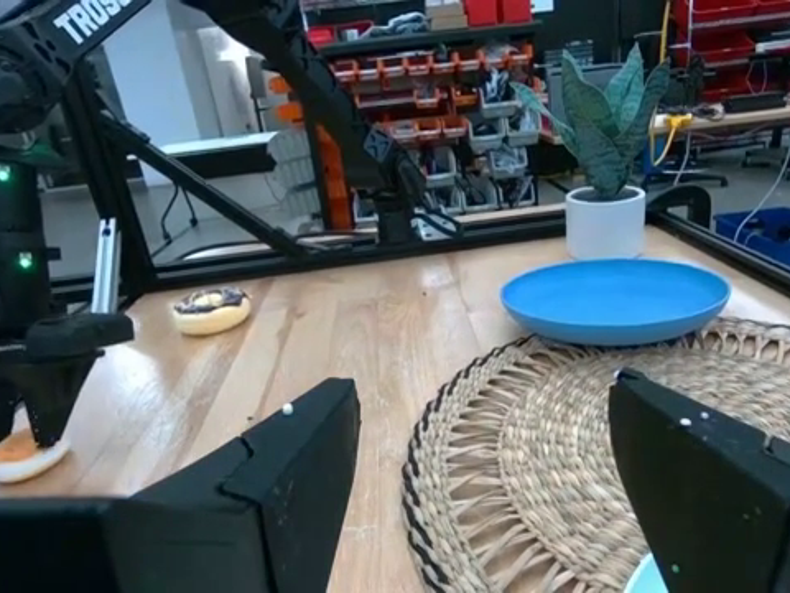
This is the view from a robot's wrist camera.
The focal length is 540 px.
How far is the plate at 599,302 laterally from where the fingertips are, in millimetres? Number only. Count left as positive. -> -150
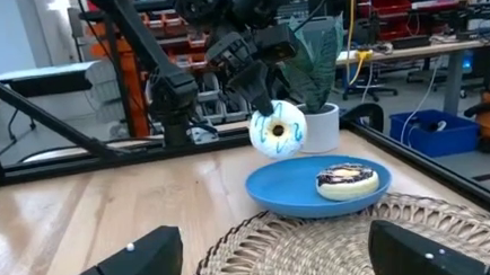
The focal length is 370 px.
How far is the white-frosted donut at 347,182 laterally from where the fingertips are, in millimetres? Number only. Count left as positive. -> -123
